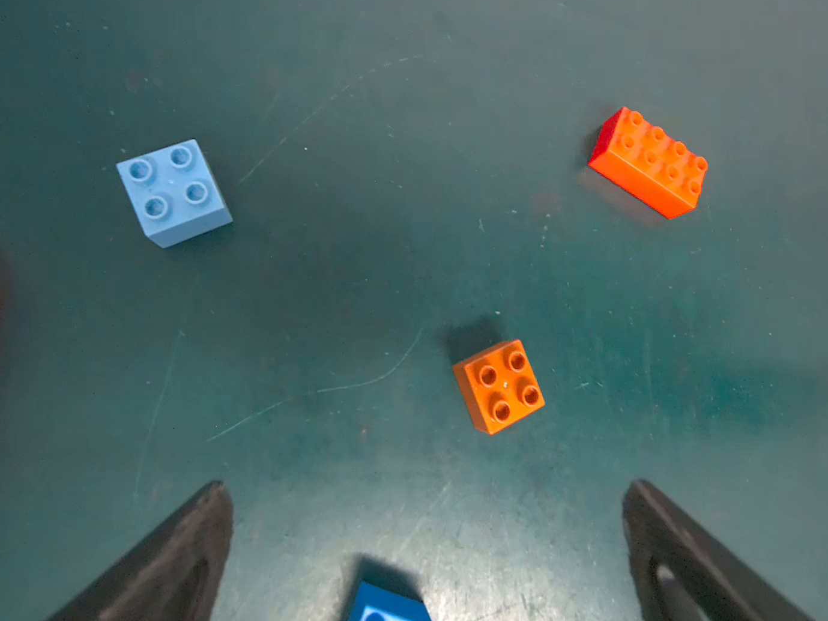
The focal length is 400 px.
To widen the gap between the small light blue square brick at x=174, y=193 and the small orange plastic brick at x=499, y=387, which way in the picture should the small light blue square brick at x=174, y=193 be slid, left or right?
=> left
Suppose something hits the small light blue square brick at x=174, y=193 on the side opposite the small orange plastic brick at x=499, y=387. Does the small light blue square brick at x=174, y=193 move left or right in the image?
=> right
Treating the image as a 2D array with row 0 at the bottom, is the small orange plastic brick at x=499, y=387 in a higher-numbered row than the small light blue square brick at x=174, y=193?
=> no
